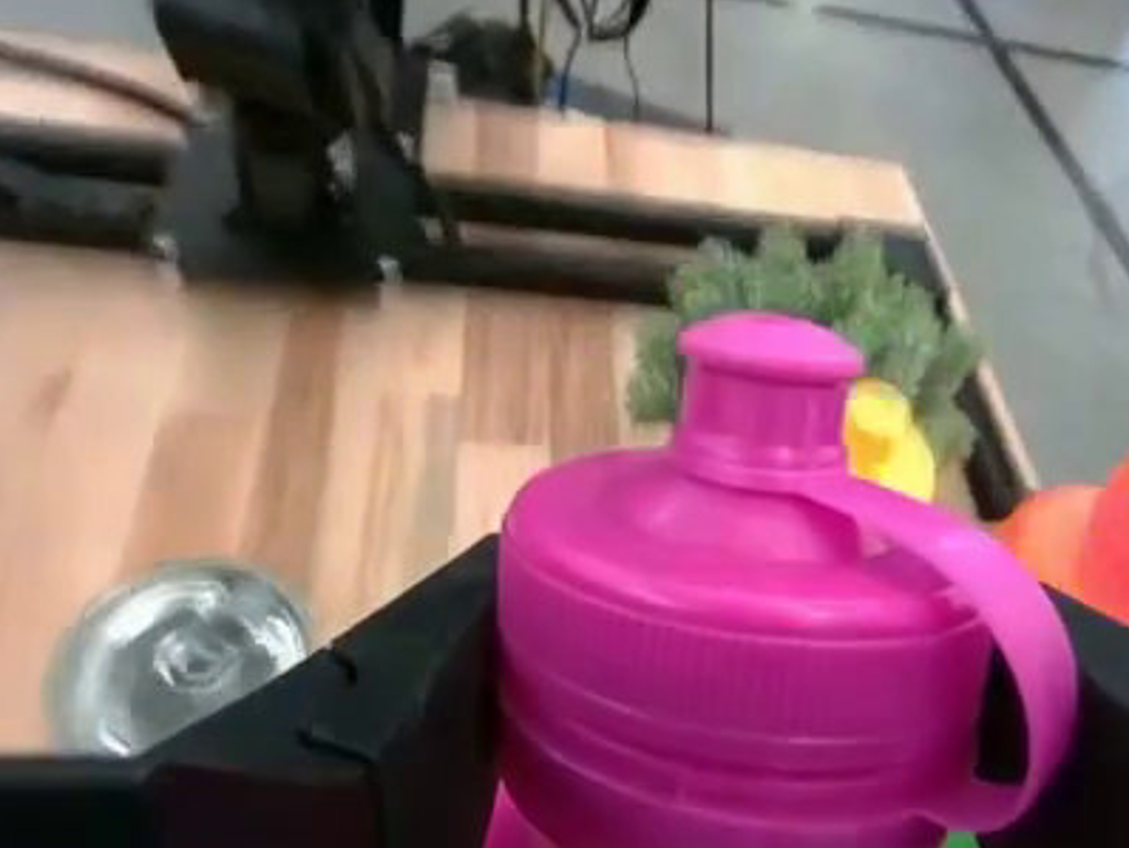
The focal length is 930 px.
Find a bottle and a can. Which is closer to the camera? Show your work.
Bottle: pixel (758, 611), depth ~ 7.1 cm
Can: pixel (171, 648), depth ~ 31.5 cm
Depths: 7.1 < 31.5
Answer: bottle
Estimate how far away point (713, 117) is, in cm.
239.2
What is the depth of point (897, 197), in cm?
66.0
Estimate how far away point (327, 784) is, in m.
0.055
